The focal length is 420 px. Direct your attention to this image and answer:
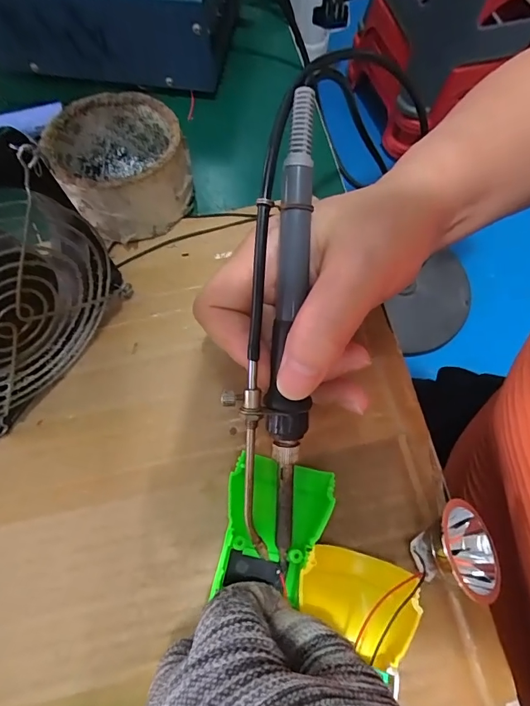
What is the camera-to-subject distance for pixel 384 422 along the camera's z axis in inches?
9.41

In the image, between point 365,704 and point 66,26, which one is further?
point 66,26

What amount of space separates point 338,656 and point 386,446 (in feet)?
0.372

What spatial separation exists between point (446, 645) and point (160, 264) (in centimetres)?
26.5

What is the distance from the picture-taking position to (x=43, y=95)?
1.170ft

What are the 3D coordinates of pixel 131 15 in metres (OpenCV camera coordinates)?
(-0.091, -0.231, 0.285)

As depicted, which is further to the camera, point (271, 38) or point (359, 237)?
point (271, 38)

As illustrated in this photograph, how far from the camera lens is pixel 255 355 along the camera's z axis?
18.0 cm

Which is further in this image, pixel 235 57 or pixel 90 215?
pixel 235 57

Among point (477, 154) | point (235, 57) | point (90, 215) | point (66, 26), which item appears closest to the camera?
point (477, 154)

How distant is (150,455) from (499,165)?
0.260 m

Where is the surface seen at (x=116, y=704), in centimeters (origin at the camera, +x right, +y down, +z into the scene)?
(-6.9, 16.4, 19.5)

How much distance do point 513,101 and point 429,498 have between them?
24.4cm

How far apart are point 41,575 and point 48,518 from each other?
2.7 centimetres

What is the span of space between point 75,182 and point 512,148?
0.835ft

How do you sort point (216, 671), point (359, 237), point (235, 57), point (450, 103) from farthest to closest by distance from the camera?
point (450, 103)
point (235, 57)
point (359, 237)
point (216, 671)

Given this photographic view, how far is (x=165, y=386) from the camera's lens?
9.65 inches

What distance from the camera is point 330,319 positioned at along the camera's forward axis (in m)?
0.163

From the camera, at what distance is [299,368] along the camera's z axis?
0.565 feet

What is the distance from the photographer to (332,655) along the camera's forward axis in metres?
0.142

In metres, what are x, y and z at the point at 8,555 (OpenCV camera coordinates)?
(-0.133, 0.105, 0.217)

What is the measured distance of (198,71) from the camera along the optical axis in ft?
1.032

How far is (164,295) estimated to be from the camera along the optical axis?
0.267m
